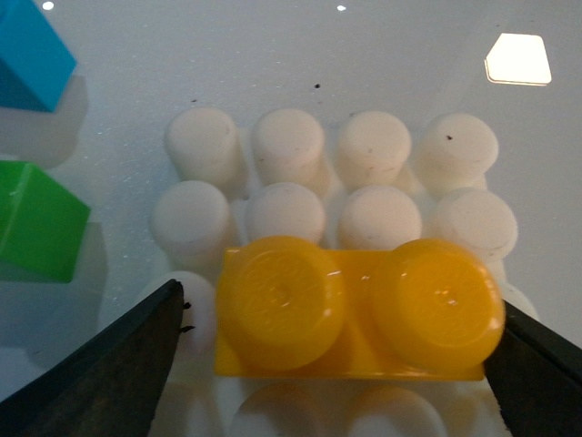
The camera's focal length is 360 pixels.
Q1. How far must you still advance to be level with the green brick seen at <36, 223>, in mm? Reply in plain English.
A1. Counting only the direction the gripper points, the green brick seen at <36, 223> is ahead of the jaw tips by 22 mm.

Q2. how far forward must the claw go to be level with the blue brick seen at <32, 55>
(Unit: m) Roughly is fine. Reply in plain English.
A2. Only counting the approach direction, the blue brick seen at <32, 55> is forward of the fingertip plane by 0.09 m.

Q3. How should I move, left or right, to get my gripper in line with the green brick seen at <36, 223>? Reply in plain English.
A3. The side of the gripper that the green brick seen at <36, 223> is on is the left.

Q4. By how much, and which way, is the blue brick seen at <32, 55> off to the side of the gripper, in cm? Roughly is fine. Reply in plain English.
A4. In the left-right direction, the blue brick seen at <32, 55> is displaced from the claw by 12 cm left.

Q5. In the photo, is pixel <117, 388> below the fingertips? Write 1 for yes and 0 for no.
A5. 1.

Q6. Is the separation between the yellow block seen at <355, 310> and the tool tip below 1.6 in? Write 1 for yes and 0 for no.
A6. 1

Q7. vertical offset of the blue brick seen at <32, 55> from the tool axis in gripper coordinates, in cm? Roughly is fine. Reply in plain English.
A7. The up/down offset of the blue brick seen at <32, 55> from the tool axis, in gripper coordinates, is 5 cm up.

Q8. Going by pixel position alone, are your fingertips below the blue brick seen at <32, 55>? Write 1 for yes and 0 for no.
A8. 1.

